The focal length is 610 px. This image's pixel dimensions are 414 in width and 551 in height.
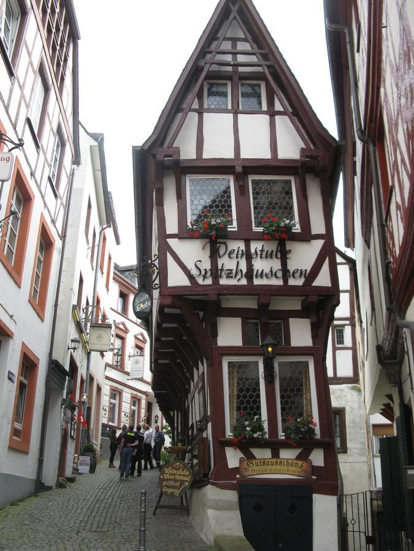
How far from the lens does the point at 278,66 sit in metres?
13.1

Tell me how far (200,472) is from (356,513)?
1112 cm

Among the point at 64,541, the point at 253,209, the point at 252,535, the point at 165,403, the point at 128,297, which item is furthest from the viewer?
the point at 128,297

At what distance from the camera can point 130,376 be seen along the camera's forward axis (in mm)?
34531

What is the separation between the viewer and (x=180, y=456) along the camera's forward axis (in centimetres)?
1306

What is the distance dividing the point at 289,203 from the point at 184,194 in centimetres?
214

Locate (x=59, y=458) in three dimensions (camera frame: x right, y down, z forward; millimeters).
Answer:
(-3852, 4787, 15922)

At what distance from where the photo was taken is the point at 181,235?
1193 cm

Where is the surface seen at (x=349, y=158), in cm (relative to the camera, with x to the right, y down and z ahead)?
(372, -305, 1595)

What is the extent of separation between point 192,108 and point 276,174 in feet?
7.58

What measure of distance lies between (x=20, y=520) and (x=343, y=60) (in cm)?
1155

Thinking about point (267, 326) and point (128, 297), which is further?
point (128, 297)

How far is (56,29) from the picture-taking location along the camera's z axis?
15.1m

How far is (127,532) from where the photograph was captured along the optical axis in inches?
384

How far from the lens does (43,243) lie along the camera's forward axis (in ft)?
49.9

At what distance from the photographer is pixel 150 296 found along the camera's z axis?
12461mm

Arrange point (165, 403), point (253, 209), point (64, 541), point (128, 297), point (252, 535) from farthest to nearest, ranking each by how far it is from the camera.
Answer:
1. point (128, 297)
2. point (165, 403)
3. point (253, 209)
4. point (252, 535)
5. point (64, 541)

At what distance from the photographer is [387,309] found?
9133 millimetres

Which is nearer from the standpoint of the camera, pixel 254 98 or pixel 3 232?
pixel 3 232

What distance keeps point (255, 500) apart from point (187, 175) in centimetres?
636

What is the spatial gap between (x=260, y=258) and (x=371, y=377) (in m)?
5.04

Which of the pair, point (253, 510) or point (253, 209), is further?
point (253, 209)

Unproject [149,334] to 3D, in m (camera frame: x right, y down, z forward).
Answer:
(-2.06, 2.12, 21.86)
